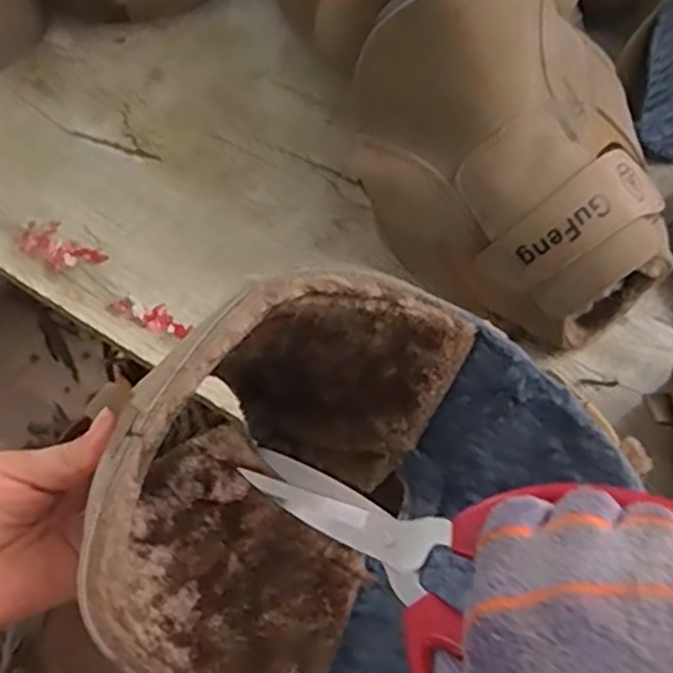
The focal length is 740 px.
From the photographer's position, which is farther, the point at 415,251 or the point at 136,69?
the point at 136,69

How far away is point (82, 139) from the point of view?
614mm

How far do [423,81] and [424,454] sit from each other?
0.214 m

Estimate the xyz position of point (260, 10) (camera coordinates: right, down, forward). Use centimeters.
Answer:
(-6.8, -28.7, 69.0)

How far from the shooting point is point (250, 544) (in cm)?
30.8

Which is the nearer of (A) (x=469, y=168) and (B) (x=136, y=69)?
(A) (x=469, y=168)

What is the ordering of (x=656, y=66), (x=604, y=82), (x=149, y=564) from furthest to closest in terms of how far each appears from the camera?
(x=656, y=66) → (x=604, y=82) → (x=149, y=564)

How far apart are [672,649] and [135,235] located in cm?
48.7

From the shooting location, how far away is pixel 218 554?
30.6 centimetres

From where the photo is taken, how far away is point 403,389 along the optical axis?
301 mm

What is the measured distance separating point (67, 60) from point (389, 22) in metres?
0.385

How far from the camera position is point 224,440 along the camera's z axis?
0.329 meters

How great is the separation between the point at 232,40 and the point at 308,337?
44.4cm

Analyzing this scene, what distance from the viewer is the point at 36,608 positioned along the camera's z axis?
1.014 ft

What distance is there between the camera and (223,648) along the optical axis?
273mm

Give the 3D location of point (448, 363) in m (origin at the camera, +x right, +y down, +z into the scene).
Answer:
(0.043, 0.011, 0.290)

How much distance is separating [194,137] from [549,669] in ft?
1.747

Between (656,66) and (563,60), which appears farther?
(656,66)

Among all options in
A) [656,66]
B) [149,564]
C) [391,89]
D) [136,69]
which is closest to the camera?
[149,564]

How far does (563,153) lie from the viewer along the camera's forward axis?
43.3 centimetres

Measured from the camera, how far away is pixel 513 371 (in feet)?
0.942

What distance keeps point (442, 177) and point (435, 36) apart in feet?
0.263

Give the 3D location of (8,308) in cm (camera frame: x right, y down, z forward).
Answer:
(-47.5, -3.8, 107.0)
